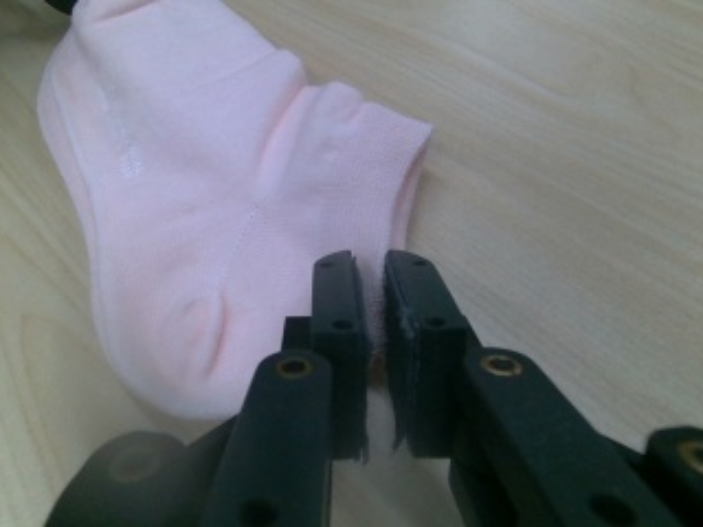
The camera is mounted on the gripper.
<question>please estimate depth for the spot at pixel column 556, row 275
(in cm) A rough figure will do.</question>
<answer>about 12 cm</answer>
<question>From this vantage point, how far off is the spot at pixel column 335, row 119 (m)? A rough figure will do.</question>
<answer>about 0.14 m</answer>
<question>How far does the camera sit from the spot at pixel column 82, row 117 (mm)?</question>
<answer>about 173 mm</answer>
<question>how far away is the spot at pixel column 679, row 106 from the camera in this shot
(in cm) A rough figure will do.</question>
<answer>about 14 cm</answer>
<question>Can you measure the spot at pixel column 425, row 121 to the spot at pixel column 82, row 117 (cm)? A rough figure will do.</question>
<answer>about 13 cm</answer>
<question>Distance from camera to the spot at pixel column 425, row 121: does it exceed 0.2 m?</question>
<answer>no</answer>
